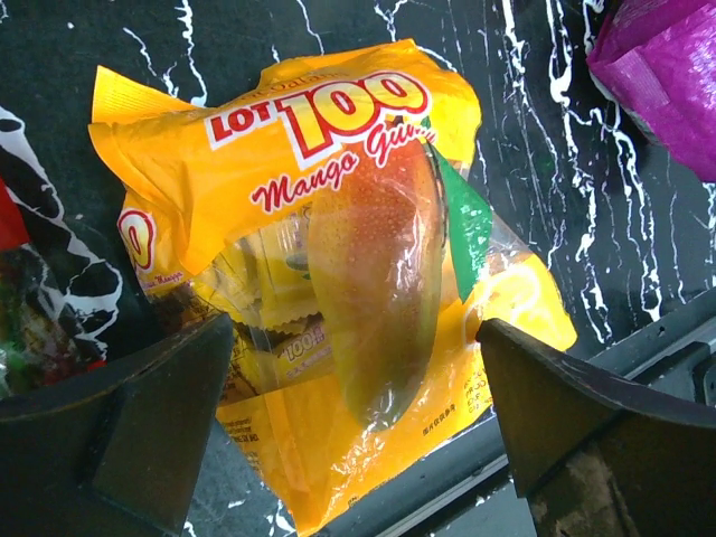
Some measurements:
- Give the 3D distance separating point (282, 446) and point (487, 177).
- Looks like 18.3 centimeters.
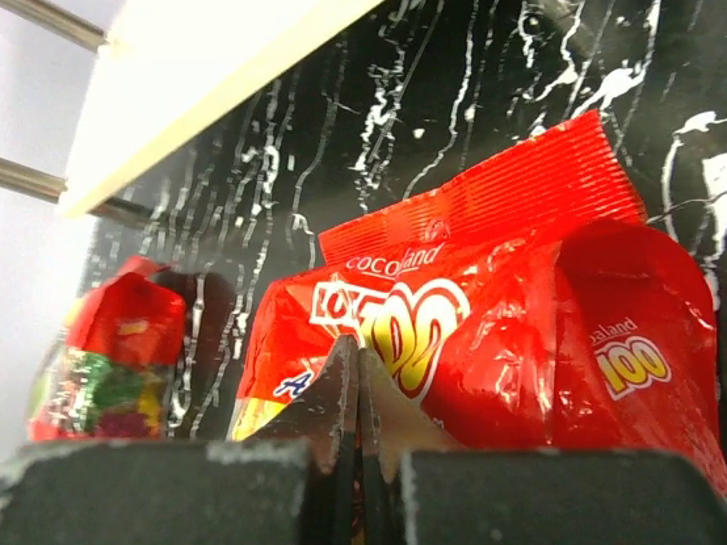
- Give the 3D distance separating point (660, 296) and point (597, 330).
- Looks like 2.1 centimeters.
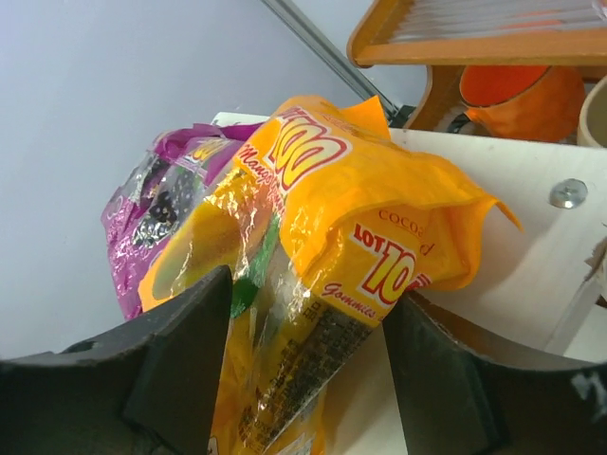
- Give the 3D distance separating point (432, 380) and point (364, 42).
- Looks like 40.6 centimeters.
